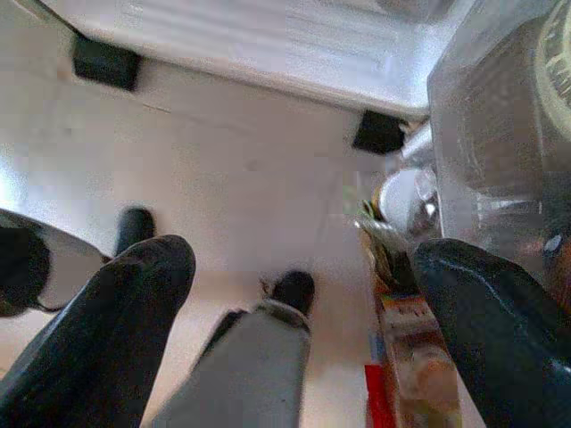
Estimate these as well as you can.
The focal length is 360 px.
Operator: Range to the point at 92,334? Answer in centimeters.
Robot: 6.1 centimeters
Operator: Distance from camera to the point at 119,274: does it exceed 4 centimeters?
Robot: Yep
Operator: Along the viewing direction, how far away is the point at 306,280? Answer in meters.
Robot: 0.637 meters
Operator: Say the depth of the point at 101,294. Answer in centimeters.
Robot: 6.6 centimeters
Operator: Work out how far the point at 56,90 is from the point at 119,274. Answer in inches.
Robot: 30.4 inches
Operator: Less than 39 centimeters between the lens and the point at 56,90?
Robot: Nope
